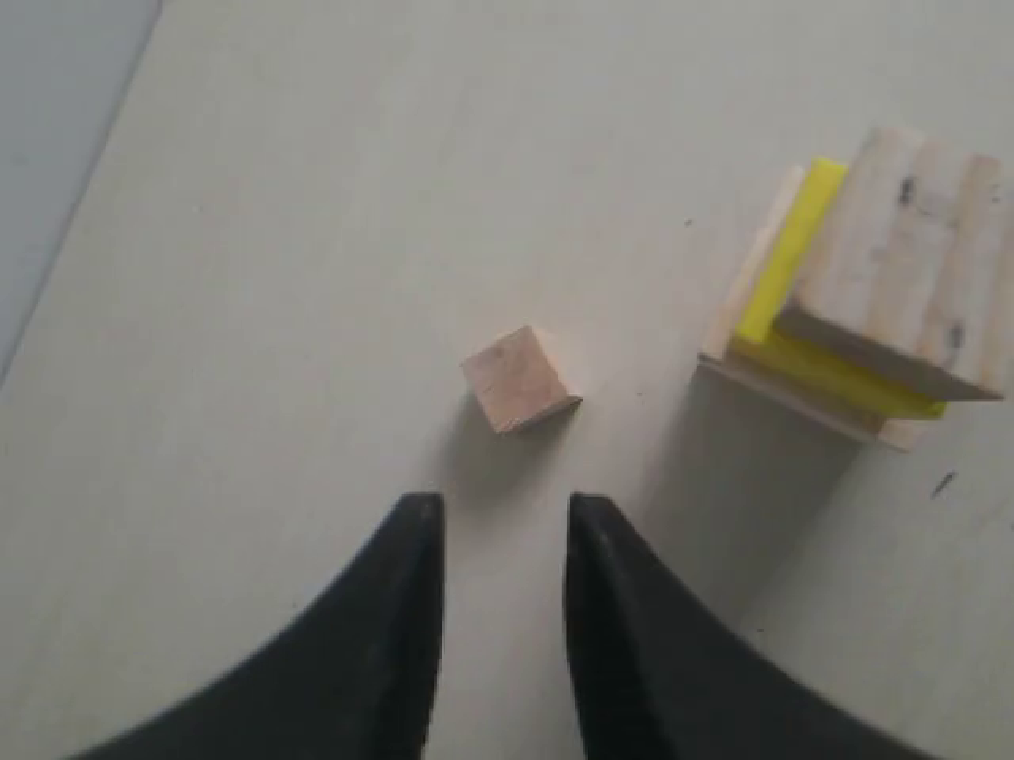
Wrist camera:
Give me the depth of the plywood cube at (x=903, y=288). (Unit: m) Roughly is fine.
Roughly 0.18 m.
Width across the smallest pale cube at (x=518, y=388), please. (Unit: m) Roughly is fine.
Roughly 0.04 m.
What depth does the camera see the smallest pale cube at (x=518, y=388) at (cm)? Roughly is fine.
Roughly 35 cm.
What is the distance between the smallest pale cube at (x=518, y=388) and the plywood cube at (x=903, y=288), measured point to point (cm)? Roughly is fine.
Roughly 19 cm.
